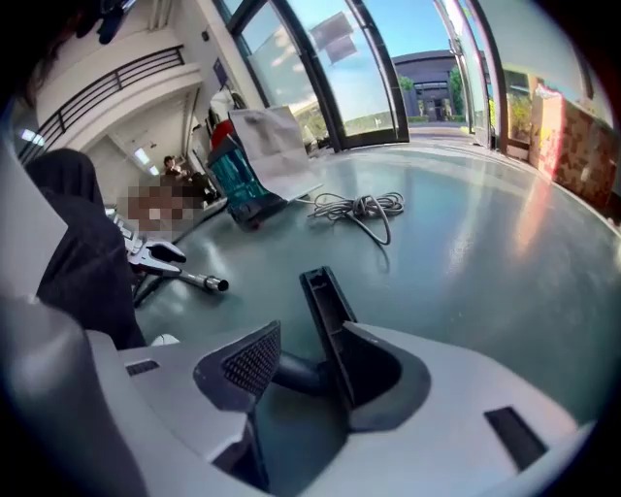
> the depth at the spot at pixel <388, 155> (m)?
Looks like 0.841 meters.
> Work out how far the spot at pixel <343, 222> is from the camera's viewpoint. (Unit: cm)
Maybe 40.7 centimeters.
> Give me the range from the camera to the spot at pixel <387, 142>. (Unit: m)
1.156 meters.
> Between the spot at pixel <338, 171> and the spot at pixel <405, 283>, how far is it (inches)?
About 34.2 inches, straight-line.
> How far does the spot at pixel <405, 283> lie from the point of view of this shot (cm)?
21.5 centimeters from the camera.
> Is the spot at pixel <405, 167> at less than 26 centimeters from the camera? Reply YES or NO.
NO
